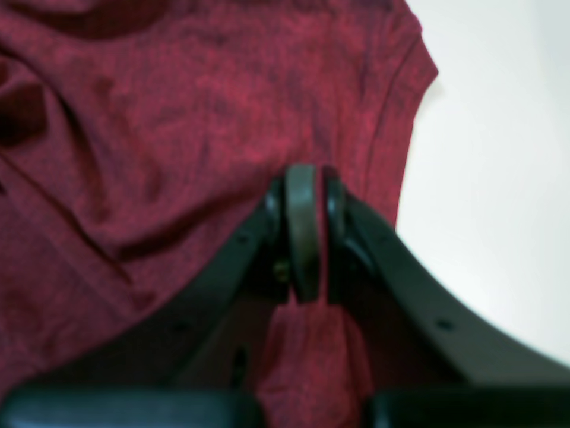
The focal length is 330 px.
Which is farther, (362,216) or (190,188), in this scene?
(190,188)

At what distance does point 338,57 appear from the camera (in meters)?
0.14

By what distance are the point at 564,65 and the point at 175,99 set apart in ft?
0.66

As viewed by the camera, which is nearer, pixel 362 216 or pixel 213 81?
pixel 362 216

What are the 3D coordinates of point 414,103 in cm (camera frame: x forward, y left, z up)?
(14.6, -6.1, 5.2)

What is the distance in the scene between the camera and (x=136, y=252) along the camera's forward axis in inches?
5.00

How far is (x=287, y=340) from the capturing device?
0.12 m

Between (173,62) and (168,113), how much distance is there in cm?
2.3

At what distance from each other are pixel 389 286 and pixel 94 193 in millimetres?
116

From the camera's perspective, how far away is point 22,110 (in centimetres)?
13.3

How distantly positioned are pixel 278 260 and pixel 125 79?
0.10m

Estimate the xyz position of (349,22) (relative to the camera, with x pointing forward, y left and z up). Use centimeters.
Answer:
(14.9, -3.0, 8.9)

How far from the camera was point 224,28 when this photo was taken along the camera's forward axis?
5.65 inches

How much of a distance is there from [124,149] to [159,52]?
1.79 inches

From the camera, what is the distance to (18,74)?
0.441 ft

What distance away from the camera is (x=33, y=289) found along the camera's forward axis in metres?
0.12

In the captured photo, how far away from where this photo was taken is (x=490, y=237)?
0.473ft

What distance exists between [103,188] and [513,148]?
0.610ft

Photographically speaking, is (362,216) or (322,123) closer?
(362,216)

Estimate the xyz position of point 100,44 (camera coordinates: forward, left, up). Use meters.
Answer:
(0.142, 0.076, 0.070)

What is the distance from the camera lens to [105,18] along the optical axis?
0.14 m
